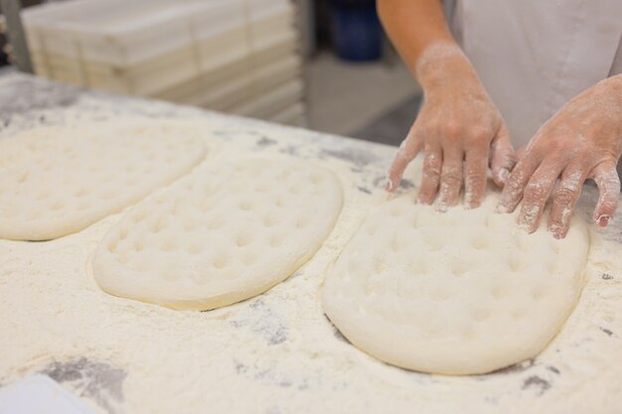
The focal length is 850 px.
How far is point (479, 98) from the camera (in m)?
1.055
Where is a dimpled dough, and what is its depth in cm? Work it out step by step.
Pixel: (454, 287)
Opposite edges: (323, 291), (581, 283)
Size in pixels = √((581 - 323)² + (291 - 283)²) = 258 px
Actual size ≈ 27.0 cm
Distance from the camera = focal length × actual size / size in pixels = 850 × 27.0 / 258 = 89.0 cm
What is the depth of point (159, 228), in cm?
103.0
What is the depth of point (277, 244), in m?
0.979
